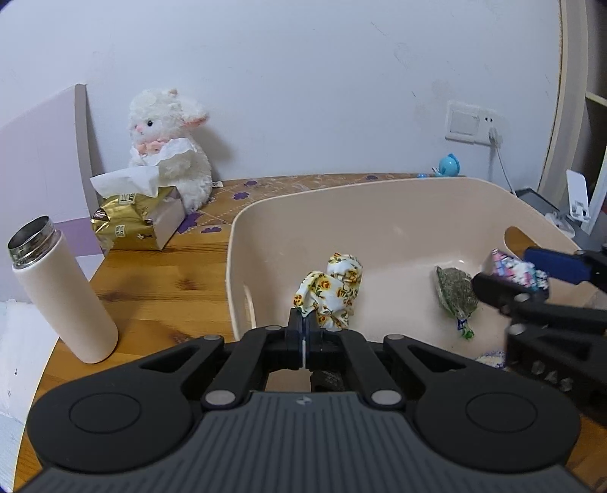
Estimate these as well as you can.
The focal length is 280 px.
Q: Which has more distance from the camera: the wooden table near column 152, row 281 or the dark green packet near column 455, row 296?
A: The wooden table.
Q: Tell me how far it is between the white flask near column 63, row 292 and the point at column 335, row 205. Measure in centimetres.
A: 26.3 cm.
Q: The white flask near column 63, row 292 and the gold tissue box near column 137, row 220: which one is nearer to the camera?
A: The white flask.
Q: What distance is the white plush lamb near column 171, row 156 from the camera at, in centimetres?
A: 39.4 cm.
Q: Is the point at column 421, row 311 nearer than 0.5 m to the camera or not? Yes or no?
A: Yes.
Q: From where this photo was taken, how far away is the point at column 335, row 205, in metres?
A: 0.259 m.
